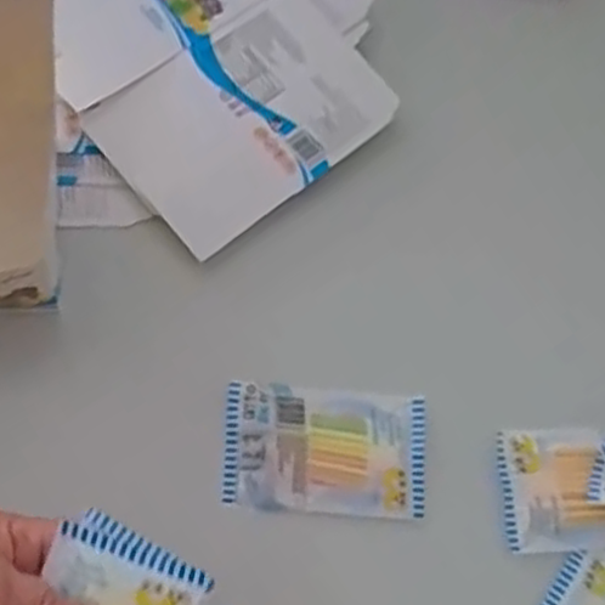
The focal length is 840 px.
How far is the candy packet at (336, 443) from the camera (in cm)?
42.7
